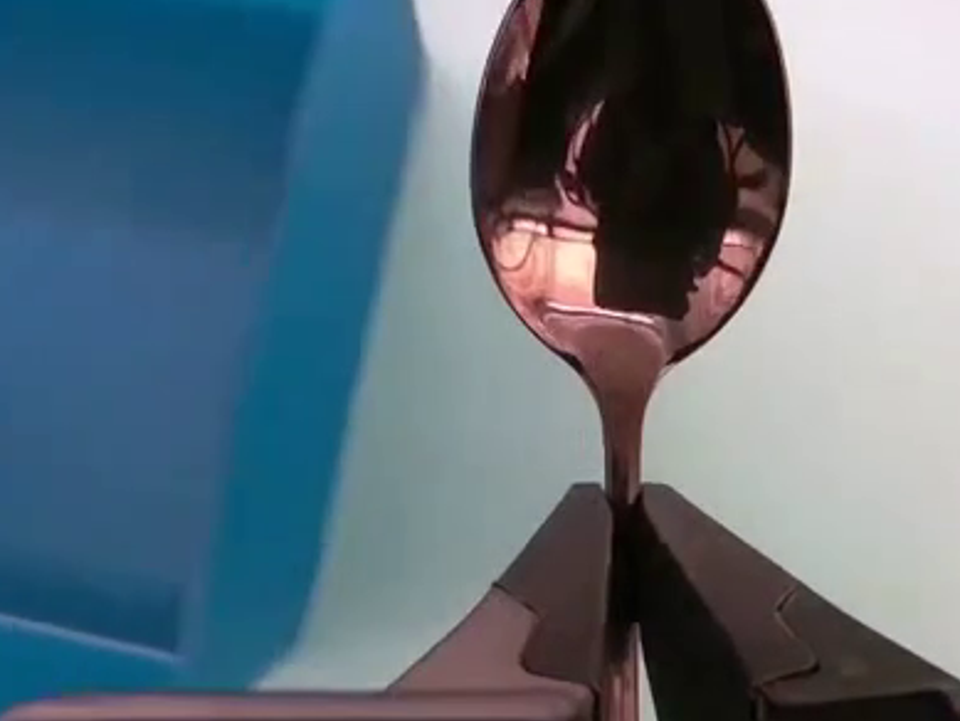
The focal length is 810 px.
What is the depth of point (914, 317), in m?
0.189
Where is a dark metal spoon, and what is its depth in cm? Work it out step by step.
Pixel: (635, 186)
Edge pixels: (480, 232), (776, 232)
Size in pixels = 776 - 480 = 296 px
Physical size ~ 3.7 cm
Distance = focal length * physical size / size in pixels = 810 * 3.7 / 296 = 10.1 cm
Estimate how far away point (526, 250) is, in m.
0.101
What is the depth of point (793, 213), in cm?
19.7
